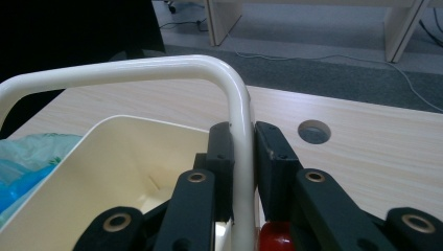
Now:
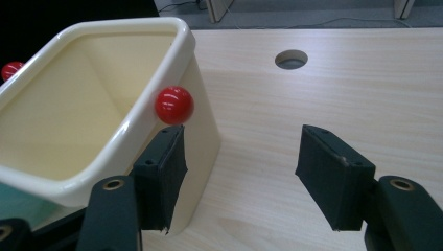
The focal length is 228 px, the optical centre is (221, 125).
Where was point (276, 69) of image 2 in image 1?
[301, 142]
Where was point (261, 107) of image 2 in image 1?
hidden
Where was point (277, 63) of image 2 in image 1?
[300, 133]
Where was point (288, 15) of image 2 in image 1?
[287, 46]
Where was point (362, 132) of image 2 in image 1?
hidden
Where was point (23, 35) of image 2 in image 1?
[18, 47]
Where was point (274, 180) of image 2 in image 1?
out of view
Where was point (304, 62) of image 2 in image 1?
[327, 136]
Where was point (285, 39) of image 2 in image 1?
[307, 105]
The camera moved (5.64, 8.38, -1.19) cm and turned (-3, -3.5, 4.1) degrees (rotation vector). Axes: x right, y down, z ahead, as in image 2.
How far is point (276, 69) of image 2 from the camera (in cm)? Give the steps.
In image 1: (301, 142)
Lens distortion: small
Without the rotation = (301, 142) rotated by (3, 3.5, -4.1) degrees = (317, 124)
Disparity in y = 124 - 69 = 55 px
Pixels from centre = 124 - 125 = -1 px
Depth = (focal length * move down - pixels from centre * move ahead) / disparity = (228 * 8.38 - (-1) * (-1.19)) / 55 = (1910.64 - 1.19) / 55 = 1909.45 / 55 = 34.7 cm
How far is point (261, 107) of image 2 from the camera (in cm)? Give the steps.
In image 1: hidden, so can't triangulate
Depth by eye ≈ 31.1 cm
